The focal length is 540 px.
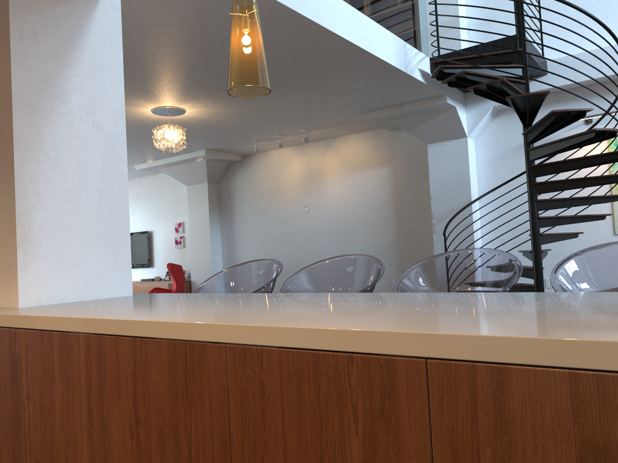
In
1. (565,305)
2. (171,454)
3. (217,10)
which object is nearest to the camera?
(565,305)

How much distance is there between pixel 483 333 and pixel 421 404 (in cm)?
20

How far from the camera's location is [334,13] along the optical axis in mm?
4792

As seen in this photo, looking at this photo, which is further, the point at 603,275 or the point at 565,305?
the point at 603,275

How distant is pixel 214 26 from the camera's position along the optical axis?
4509 millimetres

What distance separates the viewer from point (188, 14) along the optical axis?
14.0 feet

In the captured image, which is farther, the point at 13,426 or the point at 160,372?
the point at 13,426

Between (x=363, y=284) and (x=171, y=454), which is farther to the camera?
(x=363, y=284)

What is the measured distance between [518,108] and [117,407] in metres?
4.99

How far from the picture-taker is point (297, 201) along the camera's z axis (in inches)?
379

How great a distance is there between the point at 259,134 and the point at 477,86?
4.15 metres

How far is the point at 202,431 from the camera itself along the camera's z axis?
1458mm

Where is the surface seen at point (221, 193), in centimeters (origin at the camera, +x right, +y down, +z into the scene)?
(-176, -76, 1073)

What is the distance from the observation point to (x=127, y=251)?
113 inches

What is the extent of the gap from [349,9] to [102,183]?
10.6ft

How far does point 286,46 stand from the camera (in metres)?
5.04

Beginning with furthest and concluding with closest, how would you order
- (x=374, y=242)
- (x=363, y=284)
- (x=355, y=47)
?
(x=374, y=242)
(x=355, y=47)
(x=363, y=284)

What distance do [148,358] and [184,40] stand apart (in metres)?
3.84

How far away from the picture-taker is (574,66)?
6.71 m

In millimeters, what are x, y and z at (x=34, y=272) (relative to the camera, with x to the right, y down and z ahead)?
(-1264, 190, 2461)

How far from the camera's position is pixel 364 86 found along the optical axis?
639cm

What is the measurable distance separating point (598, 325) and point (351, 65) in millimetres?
4987

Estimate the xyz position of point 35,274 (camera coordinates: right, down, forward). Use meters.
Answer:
(-1.26, 0.20, 2.46)
